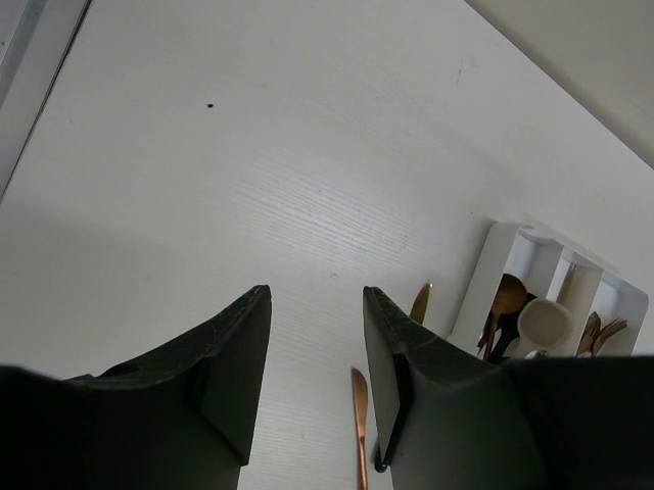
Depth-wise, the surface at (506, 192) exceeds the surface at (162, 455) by 14.8 inches.
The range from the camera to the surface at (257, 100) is 12.7 inches.
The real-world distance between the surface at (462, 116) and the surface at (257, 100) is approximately 8.2 inches.
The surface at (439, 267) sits 16.3 inches from the camera.
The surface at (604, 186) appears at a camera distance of 19.8 inches.
